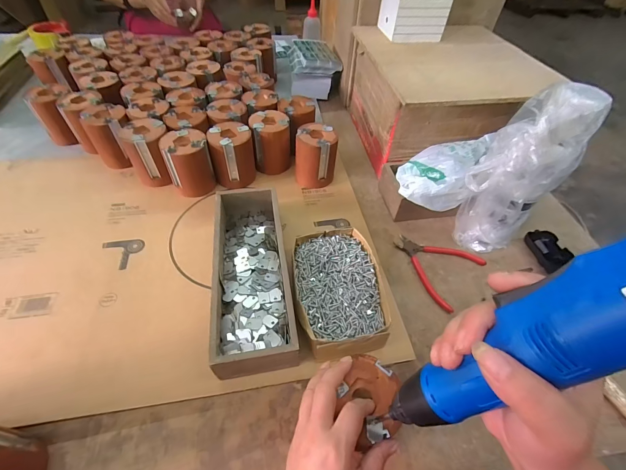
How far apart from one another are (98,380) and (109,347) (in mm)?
41

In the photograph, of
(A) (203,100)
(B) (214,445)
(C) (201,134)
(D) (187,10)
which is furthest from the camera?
(D) (187,10)

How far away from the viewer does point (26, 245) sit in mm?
490

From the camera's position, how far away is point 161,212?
1.819 feet

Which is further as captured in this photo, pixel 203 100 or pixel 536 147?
pixel 203 100

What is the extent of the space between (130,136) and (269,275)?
1.156 feet

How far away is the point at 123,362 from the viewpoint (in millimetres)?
389

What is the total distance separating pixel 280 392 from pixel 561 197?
1.904m

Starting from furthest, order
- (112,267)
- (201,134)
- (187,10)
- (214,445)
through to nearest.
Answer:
(187,10) → (201,134) → (112,267) → (214,445)

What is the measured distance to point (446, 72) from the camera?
0.543 meters

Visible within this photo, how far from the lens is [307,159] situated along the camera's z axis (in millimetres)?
569

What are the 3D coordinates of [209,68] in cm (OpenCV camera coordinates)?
(-24.7, -39.5, 72.1)

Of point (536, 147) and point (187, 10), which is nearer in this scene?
point (536, 147)

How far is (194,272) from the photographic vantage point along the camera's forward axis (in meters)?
0.476

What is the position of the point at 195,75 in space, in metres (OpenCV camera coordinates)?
(-0.266, -0.362, 0.688)

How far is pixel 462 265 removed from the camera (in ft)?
1.699

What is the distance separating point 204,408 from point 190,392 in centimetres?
2.7

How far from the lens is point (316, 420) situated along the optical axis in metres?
0.261

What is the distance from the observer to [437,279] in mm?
496

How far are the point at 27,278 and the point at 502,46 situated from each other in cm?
96.1

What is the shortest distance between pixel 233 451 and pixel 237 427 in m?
0.023

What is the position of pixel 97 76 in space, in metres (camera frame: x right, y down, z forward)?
(-0.476, -0.349, 0.670)

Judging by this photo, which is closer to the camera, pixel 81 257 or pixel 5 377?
pixel 5 377
